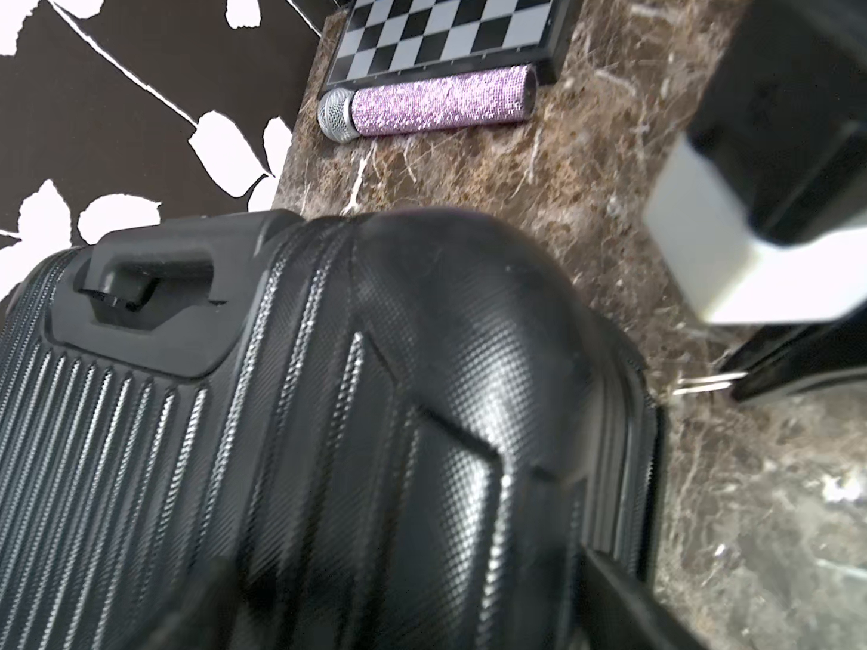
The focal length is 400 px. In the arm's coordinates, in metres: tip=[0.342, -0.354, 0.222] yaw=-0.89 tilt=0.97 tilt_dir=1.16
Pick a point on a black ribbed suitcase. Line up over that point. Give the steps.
Black ribbed suitcase: pixel (144, 467)
Where the gripper would land: (402, 573)
Gap right in the picture ≈ -0.102 m
Gap up in the picture ≈ 0.026 m
Picture right, in the arm's axes = (cos(yaw), sin(yaw)) = (cos(-0.89), sin(-0.89)) = (0.629, -0.777)
Picture up, in the arm's axes = (-sin(yaw), cos(yaw)) = (0.777, 0.629)
Move = gap right × picture right + gap up × picture up = -0.102 × (0.629, -0.777) + 0.026 × (0.777, 0.629) = (-0.044, 0.096) m
Goal = tip + move = (0.342, -0.354) + (-0.044, 0.096) = (0.298, -0.258) m
Distance to move = √((-0.044)² + 0.096²) = 0.106 m
Already lined up (within 0.02 m)? 0.106 ≥ 0.02, so no
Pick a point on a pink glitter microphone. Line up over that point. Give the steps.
Pink glitter microphone: pixel (483, 97)
Where the gripper would land: (402, 573)
Gap right in the picture ≈ -0.025 m, after correcting for the viewing angle (in raw pixels, the point is right of the landing spot)
Gap up in the picture ≈ 0.317 m
Picture right, in the arm's axes = (cos(yaw), sin(yaw)) = (cos(-0.89), sin(-0.89)) = (0.629, -0.777)
Picture up, in the arm's axes = (-sin(yaw), cos(yaw)) = (0.777, 0.629)
Move = gap right × picture right + gap up × picture up = -0.025 × (0.629, -0.777) + 0.317 × (0.777, 0.629) = (0.231, 0.219) m
Goal = tip + move = (0.342, -0.354) + (0.231, 0.219) = (0.573, -0.135) m
Distance to move = √(0.231² + 0.219²) = 0.318 m
Already lined up (within 0.02 m)? 0.318 ≥ 0.02, so no
